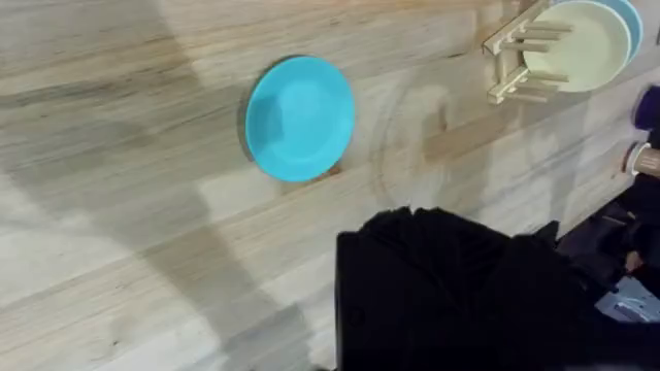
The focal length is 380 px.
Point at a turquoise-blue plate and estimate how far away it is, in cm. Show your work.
Location: (299, 116)
Opposite edges: (264, 172), (332, 64)
Apparent size = √((332 − 264)² + (172 − 64)²) = 128 px
Physical size ≈ 11.6 cm
Depth = focal length × physical size ÷ apparent size = 380 × 11.6 ÷ 128 = 34.4 cm
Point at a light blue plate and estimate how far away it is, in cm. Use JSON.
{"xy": [626, 19], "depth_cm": 41.7}
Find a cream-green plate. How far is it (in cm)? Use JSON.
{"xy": [575, 45], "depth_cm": 44.8}
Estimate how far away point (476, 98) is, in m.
0.49
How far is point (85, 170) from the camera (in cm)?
26.8
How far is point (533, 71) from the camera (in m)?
0.50
